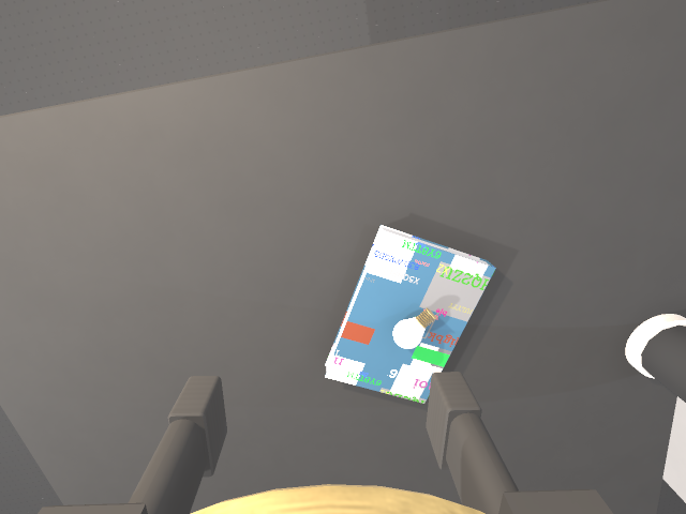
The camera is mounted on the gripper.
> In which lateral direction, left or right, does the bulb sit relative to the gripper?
Right
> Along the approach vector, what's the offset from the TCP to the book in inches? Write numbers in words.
Eleven inches
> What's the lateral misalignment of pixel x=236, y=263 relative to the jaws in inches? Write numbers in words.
Four inches left
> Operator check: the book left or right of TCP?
Right
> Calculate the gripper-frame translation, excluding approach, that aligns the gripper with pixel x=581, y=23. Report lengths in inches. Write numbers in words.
Ten inches right, seven inches up
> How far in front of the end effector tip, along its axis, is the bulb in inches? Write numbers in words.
Ten inches
